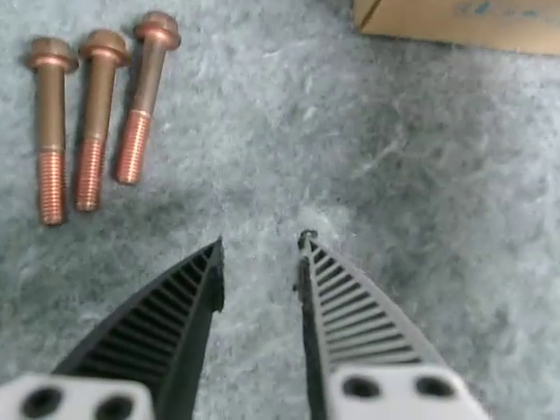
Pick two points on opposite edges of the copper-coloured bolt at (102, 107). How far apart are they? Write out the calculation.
Physical size: about 6.8 cm
Opposite edges: (100, 197), (105, 30)
Size in the image = sqrt((105 - 100)^2 + (197 - 30)^2) = 167 px
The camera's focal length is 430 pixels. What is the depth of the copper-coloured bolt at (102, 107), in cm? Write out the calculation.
Distance = focal length * physical size / size in the image = 430 * 6.8 / 167 = 17.5 cm
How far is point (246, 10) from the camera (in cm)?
20.7
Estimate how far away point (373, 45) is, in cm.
21.1
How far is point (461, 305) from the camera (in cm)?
17.8
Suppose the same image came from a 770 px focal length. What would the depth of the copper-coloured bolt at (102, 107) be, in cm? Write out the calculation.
Distance = focal length * physical size / size in the image = 770 * 6.8 / 167 = 31.4 cm
